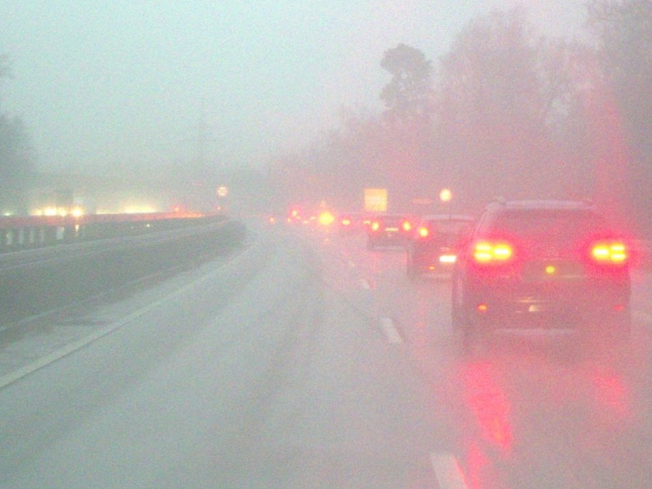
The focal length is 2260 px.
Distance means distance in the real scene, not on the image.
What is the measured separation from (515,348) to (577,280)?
0.95m

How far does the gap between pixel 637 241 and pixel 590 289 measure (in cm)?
69

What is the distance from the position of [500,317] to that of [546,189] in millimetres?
1402

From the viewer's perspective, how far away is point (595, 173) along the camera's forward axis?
23.4m

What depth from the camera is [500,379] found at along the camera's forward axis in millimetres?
23368

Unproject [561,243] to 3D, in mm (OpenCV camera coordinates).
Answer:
(2431, -5, 23304)

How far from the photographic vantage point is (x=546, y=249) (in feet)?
76.5

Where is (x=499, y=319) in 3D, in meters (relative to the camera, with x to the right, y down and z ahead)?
(1.80, 0.78, 23.47)

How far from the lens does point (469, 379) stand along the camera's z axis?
76.8ft

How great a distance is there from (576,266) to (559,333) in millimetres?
710

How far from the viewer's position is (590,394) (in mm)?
23269

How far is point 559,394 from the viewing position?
2341 cm

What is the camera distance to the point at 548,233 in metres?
23.4

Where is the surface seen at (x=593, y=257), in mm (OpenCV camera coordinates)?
(2771, 132, 23342)

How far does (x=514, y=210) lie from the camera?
76.7 ft

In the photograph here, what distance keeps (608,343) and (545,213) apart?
4.89ft

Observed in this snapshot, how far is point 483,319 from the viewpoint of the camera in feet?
77.2

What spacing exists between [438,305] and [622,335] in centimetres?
194
